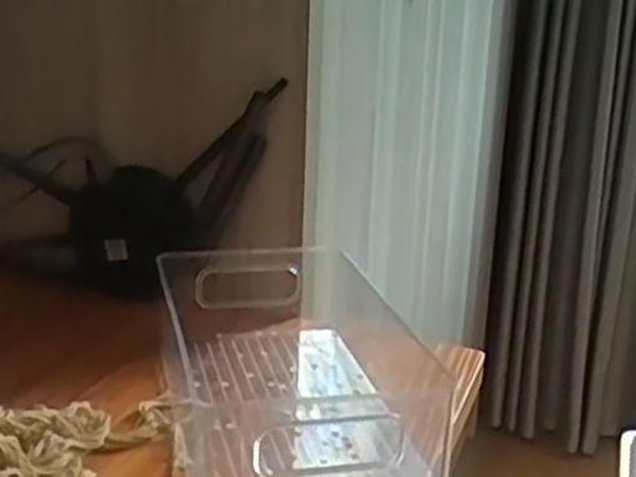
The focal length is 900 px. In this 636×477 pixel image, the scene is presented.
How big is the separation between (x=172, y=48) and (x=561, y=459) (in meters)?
1.50

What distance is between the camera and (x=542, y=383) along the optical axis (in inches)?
77.77

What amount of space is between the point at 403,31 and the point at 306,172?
0.34m

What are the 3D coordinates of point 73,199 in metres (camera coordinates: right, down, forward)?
(-0.217, -0.034, 0.795)

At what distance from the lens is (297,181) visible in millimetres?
749

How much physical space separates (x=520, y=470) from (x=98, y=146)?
136.5 cm

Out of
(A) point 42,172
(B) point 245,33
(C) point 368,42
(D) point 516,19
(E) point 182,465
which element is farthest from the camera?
(D) point 516,19

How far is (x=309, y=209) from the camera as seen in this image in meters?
0.76

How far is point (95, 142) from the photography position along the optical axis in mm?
787

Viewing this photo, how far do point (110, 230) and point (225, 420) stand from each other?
0.847 feet

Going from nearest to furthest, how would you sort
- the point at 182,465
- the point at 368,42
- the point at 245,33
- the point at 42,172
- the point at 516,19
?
the point at 182,465, the point at 245,33, the point at 42,172, the point at 368,42, the point at 516,19

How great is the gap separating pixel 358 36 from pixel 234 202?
0.703 ft

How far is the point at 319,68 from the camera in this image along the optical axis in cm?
74.6

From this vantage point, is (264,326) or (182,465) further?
(264,326)

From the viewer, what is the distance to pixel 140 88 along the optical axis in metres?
0.77

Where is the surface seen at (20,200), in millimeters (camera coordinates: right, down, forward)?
(-275, -35, 829)

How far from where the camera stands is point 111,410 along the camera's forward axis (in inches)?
25.09

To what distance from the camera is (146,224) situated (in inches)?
30.37

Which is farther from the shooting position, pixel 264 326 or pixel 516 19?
pixel 516 19

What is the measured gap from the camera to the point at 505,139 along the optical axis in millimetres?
1993

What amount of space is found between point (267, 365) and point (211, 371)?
0.04 meters

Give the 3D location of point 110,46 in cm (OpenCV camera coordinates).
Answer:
(-17.6, -16.3, 76.2)
